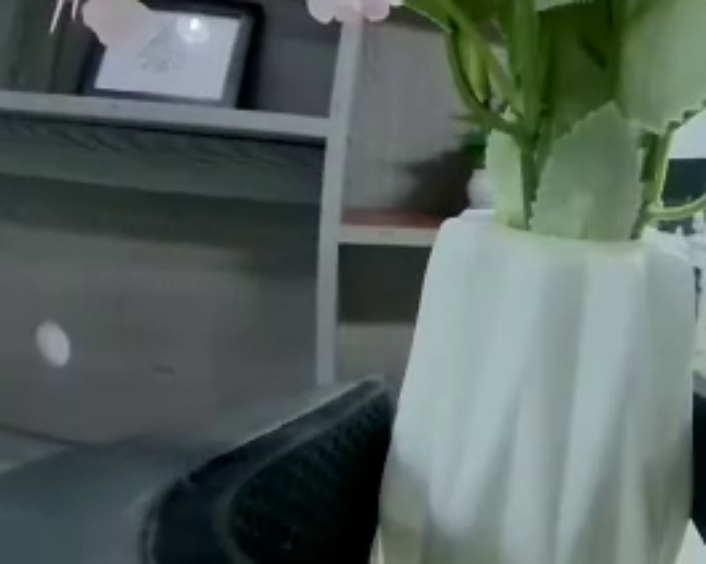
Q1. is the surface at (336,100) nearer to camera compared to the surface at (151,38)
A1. Yes

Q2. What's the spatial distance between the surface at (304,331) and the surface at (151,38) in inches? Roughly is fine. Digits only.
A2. 12

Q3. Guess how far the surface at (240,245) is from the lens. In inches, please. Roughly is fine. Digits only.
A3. 16

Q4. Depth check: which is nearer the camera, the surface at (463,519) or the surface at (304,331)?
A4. surface at (463,519)

